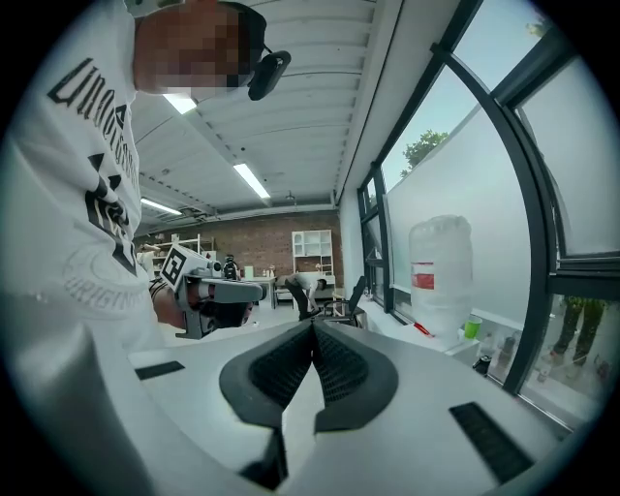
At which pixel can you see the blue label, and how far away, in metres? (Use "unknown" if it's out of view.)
unknown
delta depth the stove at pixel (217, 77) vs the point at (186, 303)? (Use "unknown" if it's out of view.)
unknown
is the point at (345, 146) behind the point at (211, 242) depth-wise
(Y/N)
N.
